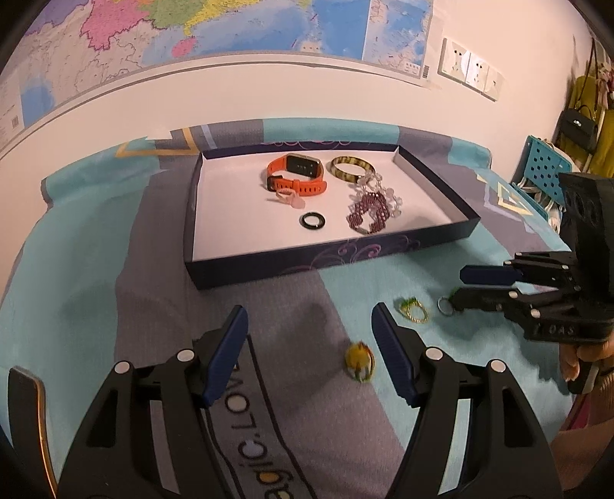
- Which one's further back, the spot at (377, 270) or the spot at (424, 192)?
= spot at (424, 192)
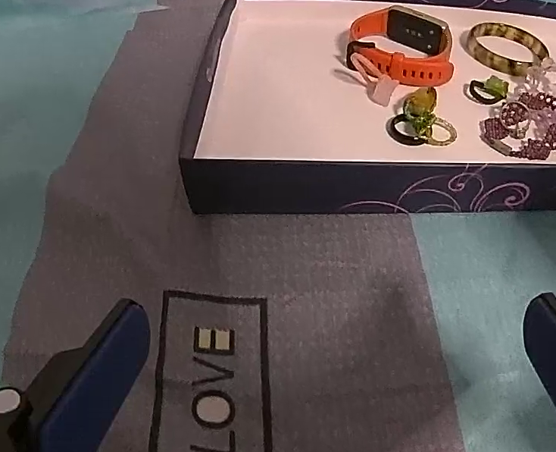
- Which one's further back, the spot at (232, 0) or the spot at (334, 433)?
= spot at (232, 0)
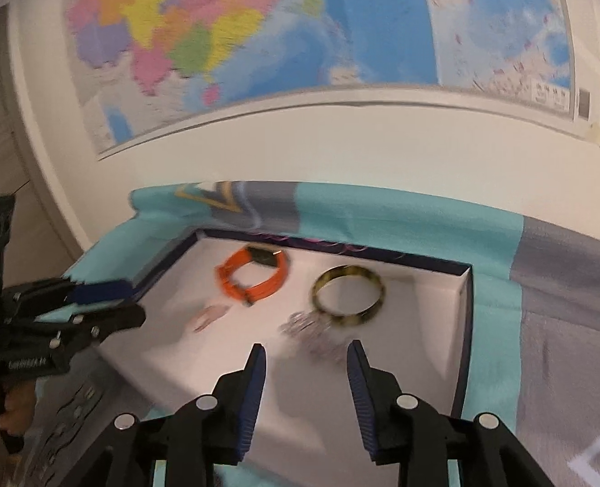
- Which one's further back, the spot at (457, 150) or the spot at (511, 292)?
= spot at (457, 150)
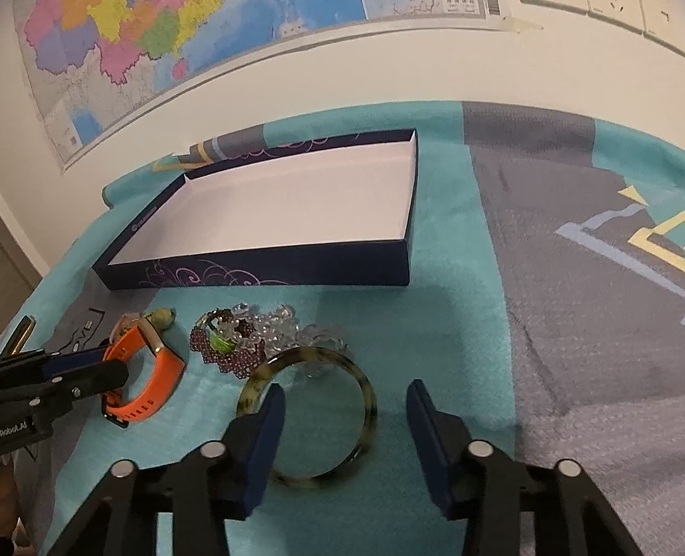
- Which one's further back, the spot at (591, 329) or the spot at (198, 344)?
= spot at (198, 344)
